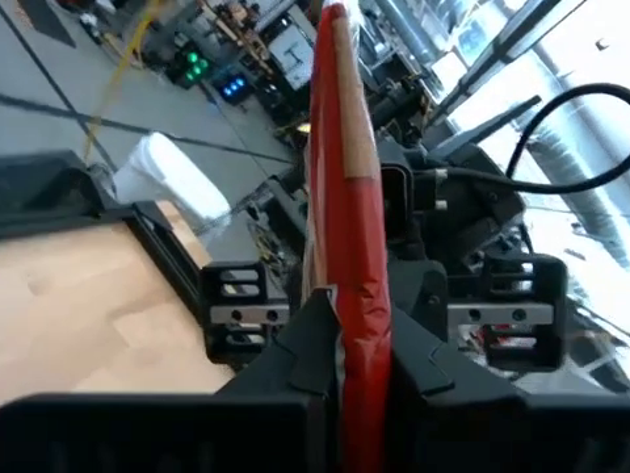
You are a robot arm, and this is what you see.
Prompt: What's the camera depth reading for point [193, 226]?
1) 4.8 feet 2) 8.3 feet
Response: 1

Prompt: What's the distance between point [85, 112] and point [193, 226]?
1) 8.7 feet 2) 5.1 feet
Response: 2

Prompt: What distance is point [347, 63] from the camera at?
1) 0.3 feet 2) 0.4 feet
Response: 1

Prompt: depth of point [588, 117]
1) 11.7 feet 2) 6.1 feet
Response: 1

Prompt: Which is farther from the spot the photo was taken from, point [181, 245] or point [147, 145]?
1) point [147, 145] 2) point [181, 245]
Response: 1

Prompt: Is it point [357, 103] or point [85, 112] that's farther from the camera?
1) point [357, 103] 2) point [85, 112]
Response: 2

